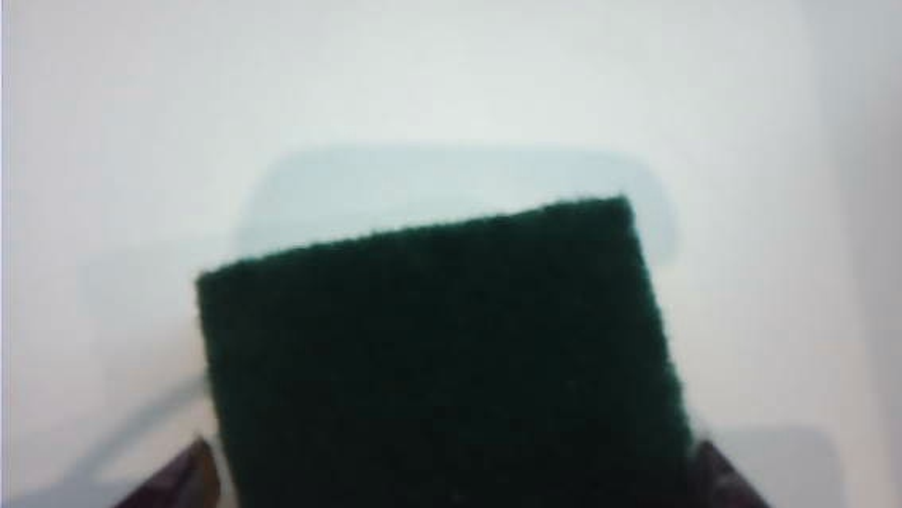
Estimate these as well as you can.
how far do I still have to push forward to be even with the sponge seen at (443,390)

Approx. 0.4 inches

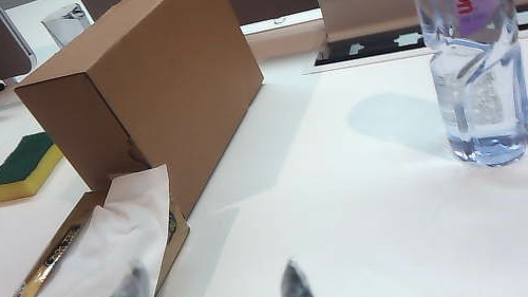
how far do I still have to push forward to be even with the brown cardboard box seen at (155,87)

Approx. 12.1 inches

